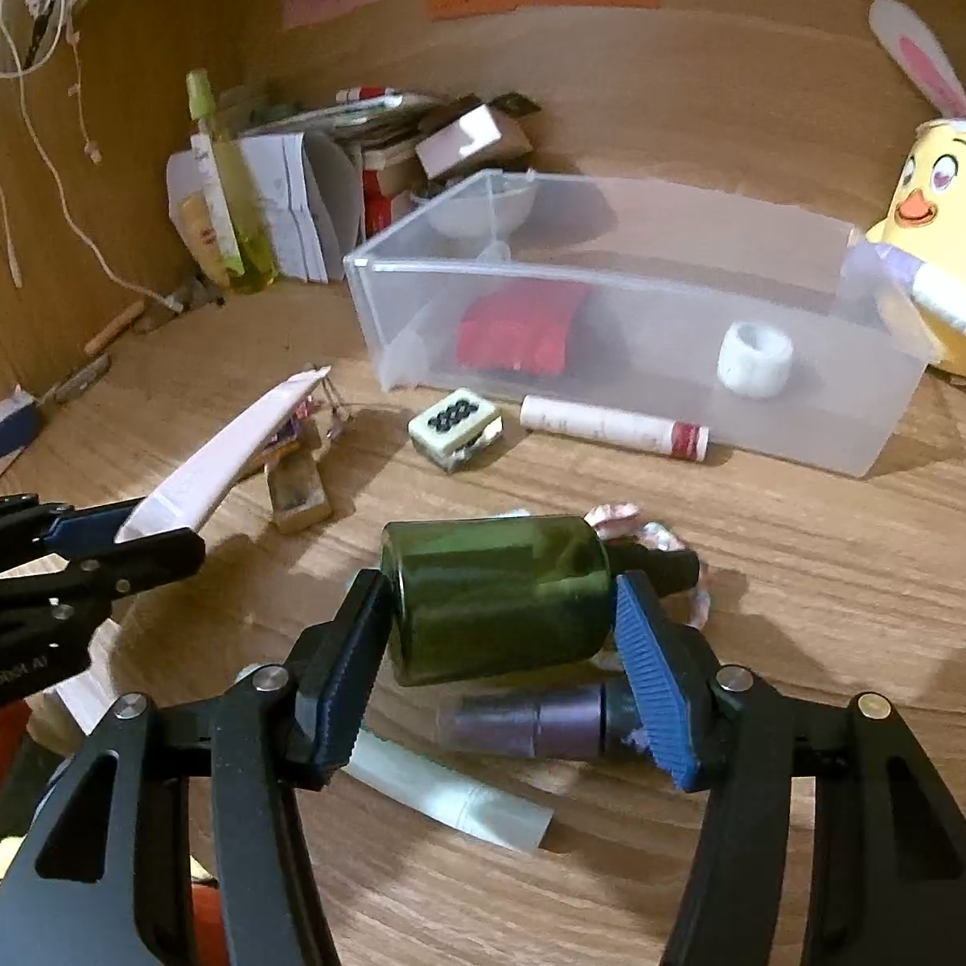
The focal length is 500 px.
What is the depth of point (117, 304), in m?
0.381
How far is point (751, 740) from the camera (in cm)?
5.9
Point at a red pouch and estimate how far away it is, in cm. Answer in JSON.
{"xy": [515, 329], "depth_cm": 20.7}
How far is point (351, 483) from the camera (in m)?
0.216
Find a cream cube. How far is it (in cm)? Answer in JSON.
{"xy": [454, 427], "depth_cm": 21.2}
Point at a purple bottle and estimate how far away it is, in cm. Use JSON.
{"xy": [532, 717], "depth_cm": 11.8}
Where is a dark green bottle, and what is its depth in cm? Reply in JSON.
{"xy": [495, 598], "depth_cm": 11.0}
